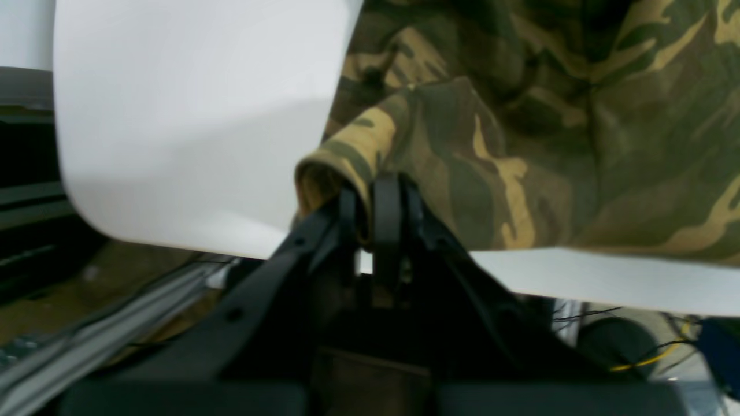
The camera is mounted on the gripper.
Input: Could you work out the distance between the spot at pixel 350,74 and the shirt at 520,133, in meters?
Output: I get 0.103 m.
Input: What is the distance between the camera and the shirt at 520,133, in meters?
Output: Depth: 0.177 m.
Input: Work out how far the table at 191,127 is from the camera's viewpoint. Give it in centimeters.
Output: Approximately 21.2 cm.
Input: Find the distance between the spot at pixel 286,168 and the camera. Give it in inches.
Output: About 7.9 in from the camera.
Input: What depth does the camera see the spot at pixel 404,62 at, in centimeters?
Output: Roughly 17.3 cm.
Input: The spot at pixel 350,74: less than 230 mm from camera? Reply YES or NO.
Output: YES
